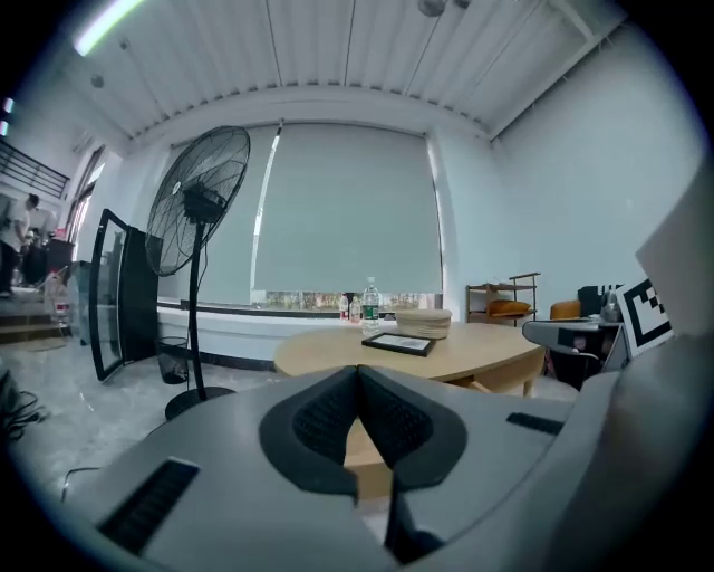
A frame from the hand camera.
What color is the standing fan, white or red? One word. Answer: Black
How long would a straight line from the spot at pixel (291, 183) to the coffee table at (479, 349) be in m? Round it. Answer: 1.9
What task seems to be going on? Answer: The gripper seems to be approaching the items on the wooden table, but the exact task isn't clear.
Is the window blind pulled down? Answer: Yes, mostly down.
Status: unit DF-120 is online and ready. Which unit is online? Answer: Unit DF-120.
